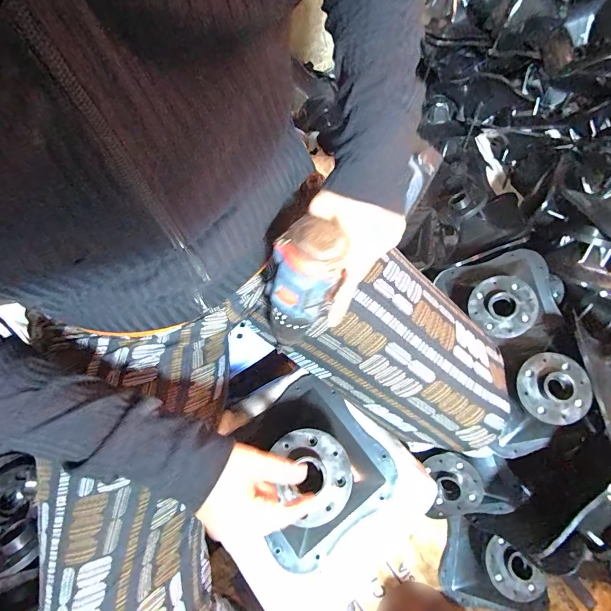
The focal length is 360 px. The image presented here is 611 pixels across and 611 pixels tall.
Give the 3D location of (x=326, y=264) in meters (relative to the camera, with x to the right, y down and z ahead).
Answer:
(0.016, -0.032, 0.280)

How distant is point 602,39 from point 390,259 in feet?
3.036

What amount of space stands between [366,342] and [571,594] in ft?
2.176

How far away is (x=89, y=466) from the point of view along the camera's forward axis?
0.293 m

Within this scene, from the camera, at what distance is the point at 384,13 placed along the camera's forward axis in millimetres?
296

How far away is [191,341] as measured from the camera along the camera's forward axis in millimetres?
418

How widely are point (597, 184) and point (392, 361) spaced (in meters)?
0.891

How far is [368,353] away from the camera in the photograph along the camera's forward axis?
1.325 feet

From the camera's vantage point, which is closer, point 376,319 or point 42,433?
point 42,433

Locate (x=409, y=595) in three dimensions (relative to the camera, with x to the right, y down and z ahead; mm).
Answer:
(185, 515, 639)

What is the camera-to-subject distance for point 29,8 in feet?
0.448

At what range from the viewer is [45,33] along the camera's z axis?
0.469ft

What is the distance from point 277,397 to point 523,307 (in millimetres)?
403

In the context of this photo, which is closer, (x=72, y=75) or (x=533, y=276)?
(x=72, y=75)

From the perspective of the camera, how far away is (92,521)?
34.3 cm

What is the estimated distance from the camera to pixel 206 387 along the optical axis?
1.420 ft

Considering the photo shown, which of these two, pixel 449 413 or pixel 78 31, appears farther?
pixel 449 413

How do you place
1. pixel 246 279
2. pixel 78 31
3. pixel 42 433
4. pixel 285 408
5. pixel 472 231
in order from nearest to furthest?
pixel 78 31 → pixel 42 433 → pixel 246 279 → pixel 285 408 → pixel 472 231

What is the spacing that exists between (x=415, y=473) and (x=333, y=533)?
137 mm

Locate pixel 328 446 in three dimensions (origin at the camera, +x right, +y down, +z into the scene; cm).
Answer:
(2.6, 15.8, 40.4)

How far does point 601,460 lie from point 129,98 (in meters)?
0.717

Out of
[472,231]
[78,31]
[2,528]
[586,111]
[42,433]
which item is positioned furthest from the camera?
[586,111]

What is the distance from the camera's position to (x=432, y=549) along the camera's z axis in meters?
0.650
